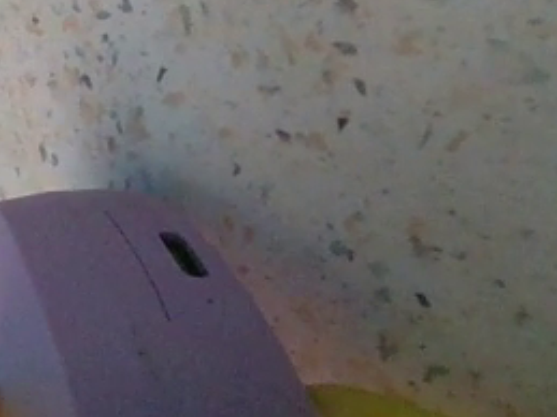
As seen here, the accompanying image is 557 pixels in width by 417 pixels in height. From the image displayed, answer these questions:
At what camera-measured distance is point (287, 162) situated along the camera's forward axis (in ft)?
0.32

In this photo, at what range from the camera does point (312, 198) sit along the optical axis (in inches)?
3.77

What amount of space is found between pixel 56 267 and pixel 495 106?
0.141ft

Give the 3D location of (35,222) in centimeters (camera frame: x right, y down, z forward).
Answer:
(-2.6, 0.2, 8.8)

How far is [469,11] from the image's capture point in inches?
2.96

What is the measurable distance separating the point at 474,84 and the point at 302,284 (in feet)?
0.11

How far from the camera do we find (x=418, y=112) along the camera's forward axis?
82 millimetres

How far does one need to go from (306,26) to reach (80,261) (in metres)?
0.03

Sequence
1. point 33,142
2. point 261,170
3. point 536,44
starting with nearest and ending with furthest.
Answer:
1. point 536,44
2. point 261,170
3. point 33,142

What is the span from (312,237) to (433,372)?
19mm

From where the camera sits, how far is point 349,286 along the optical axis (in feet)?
0.32

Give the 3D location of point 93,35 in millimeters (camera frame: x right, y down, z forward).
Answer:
(-25, -24, 111)

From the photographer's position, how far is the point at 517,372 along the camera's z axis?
0.284 ft

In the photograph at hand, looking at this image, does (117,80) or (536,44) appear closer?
(536,44)

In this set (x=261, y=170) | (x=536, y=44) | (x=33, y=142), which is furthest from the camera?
(x=33, y=142)

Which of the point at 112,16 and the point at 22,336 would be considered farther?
the point at 112,16

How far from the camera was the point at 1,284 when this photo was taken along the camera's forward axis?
0.09 metres

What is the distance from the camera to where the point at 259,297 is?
0.353ft

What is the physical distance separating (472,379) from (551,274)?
0.02 metres

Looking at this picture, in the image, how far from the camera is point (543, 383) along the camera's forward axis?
0.279ft

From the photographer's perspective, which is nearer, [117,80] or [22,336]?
[22,336]

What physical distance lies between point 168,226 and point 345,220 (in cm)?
1.9

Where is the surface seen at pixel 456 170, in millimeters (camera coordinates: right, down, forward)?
(16, -4, 82)
